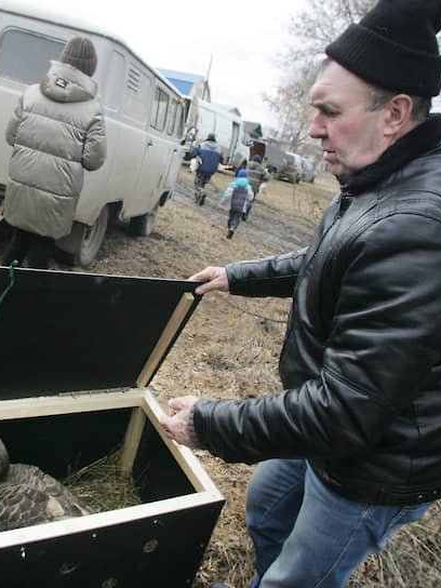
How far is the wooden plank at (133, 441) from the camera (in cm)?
249.4
